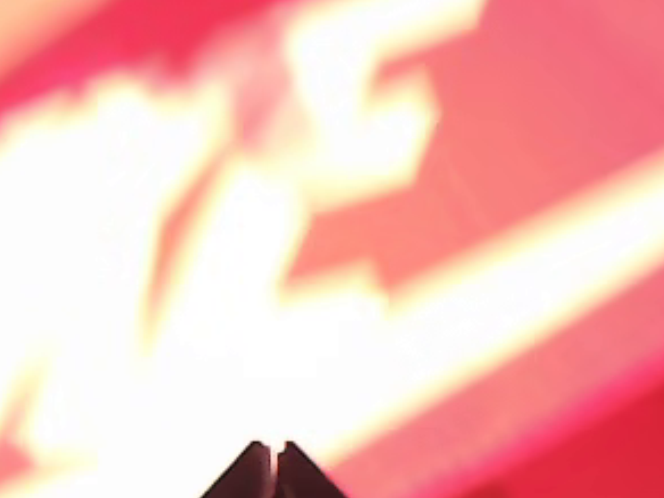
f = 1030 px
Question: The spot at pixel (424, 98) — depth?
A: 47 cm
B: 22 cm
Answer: B

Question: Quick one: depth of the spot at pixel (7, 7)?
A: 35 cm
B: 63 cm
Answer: B

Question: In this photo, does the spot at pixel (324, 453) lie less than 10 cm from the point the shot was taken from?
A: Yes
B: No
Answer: B

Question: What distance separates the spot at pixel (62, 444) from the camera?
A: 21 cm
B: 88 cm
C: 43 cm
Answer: A

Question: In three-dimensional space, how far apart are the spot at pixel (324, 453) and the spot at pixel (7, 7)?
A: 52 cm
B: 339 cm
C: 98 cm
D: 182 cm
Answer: A

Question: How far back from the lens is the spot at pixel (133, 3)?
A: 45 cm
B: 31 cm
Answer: B

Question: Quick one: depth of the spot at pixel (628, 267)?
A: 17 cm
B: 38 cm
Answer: A

